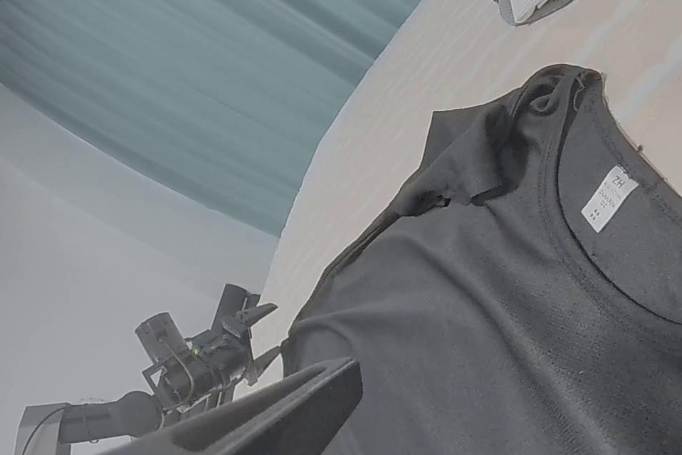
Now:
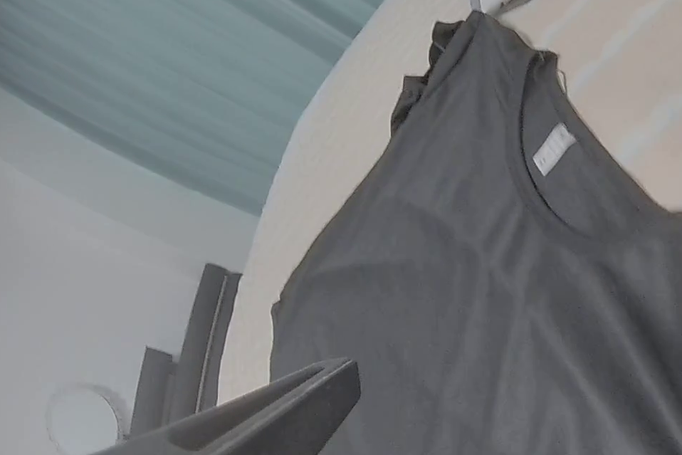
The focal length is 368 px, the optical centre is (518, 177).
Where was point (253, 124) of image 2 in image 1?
[276, 145]
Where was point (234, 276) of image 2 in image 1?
[253, 298]
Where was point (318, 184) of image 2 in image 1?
[335, 208]
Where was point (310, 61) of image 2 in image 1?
[330, 80]
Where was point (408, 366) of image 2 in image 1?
[431, 441]
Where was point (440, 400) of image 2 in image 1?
out of view
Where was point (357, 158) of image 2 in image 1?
[376, 182]
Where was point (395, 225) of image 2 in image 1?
[415, 263]
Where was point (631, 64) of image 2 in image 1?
out of view
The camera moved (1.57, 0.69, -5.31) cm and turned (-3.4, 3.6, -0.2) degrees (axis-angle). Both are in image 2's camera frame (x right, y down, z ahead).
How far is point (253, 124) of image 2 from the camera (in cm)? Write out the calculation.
Match in image 1: (276, 145)
Lens distortion: too large to triangulate
Estimated depth ≈ 182.1 cm
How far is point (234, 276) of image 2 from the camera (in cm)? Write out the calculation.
Match in image 1: (253, 298)
Lens distortion: too large to triangulate
Estimated depth ≈ 203.1 cm
